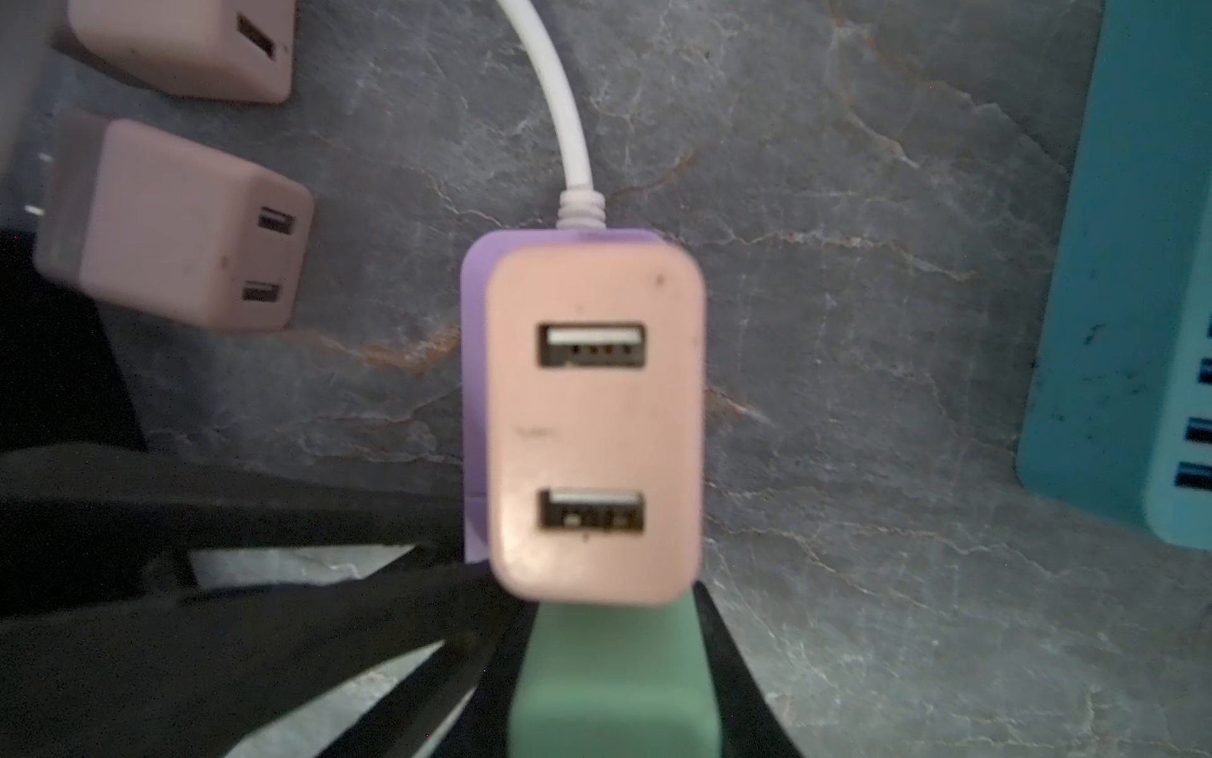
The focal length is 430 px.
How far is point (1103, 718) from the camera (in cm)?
13.0
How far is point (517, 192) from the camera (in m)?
0.123
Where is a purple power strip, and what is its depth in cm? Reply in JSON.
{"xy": [473, 543], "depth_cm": 9.9}
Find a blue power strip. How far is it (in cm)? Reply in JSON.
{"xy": [1117, 427], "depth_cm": 10.1}
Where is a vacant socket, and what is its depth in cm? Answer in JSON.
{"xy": [591, 345], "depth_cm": 4.8}
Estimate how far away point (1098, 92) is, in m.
0.115
